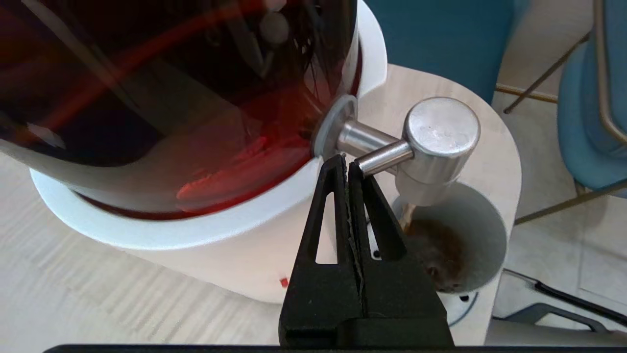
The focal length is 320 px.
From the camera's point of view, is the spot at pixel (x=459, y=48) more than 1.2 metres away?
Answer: No
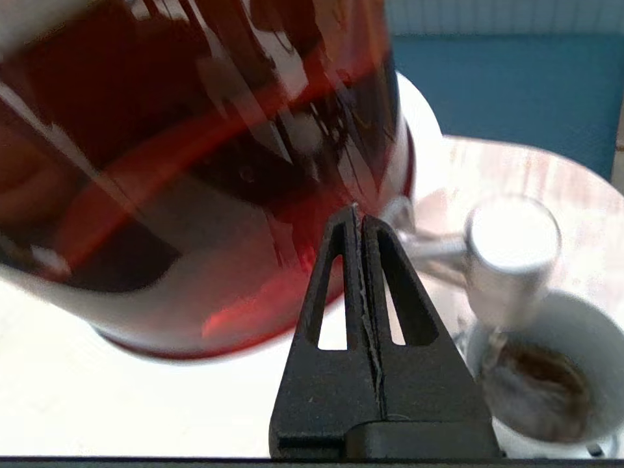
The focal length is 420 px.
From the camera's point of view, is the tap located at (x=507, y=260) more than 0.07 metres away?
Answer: Yes
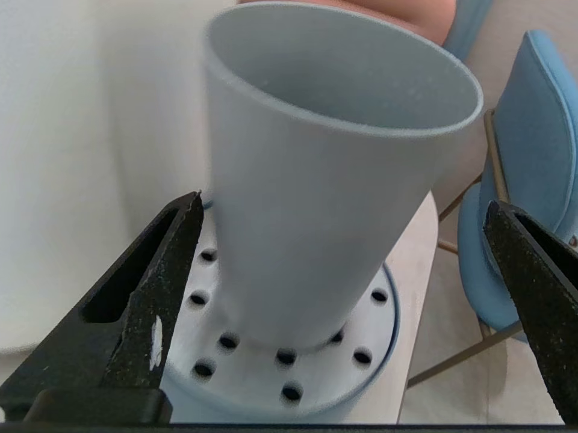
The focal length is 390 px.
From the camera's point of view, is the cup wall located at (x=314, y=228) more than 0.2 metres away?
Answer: No
